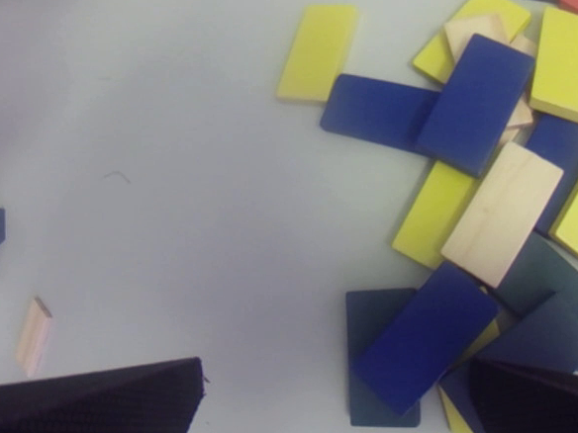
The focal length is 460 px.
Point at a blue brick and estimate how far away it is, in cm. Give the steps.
Pixel: (423, 335)
Opposite edges: (377, 394), (476, 280)
Apparent span = sqrt((476 - 377)^2 + (394 - 280)^2) = 151 px
Real span ≈ 4.3 cm
Distance = focal length * real span / apparent span = 460 * 4.3 / 151 = 13.1 cm
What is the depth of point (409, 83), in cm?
14.6
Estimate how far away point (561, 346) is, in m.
0.112
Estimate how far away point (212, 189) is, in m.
0.167
